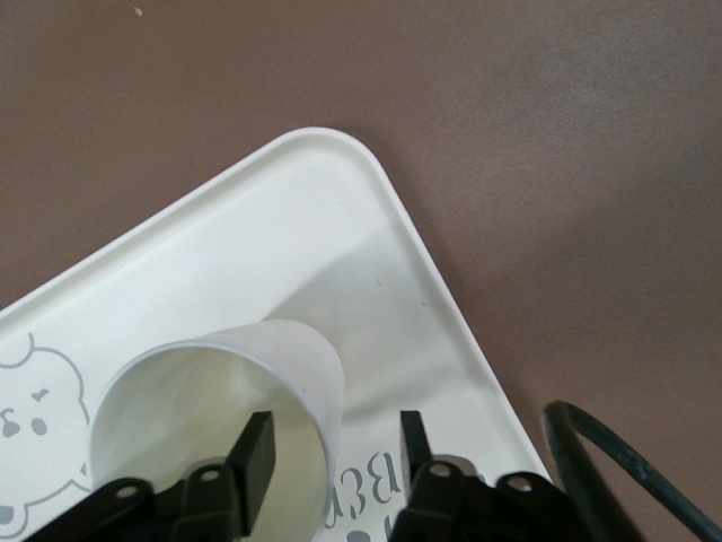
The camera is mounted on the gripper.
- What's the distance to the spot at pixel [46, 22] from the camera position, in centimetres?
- Approx. 21 centimetres.
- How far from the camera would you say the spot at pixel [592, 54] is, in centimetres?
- Approx. 18 centimetres.
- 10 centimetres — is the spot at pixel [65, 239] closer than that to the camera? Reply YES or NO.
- NO.
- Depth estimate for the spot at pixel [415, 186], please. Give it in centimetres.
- Approx. 20 centimetres.
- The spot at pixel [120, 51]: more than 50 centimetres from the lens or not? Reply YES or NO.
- NO.
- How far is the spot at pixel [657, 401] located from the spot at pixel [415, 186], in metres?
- Approx. 0.14 metres.
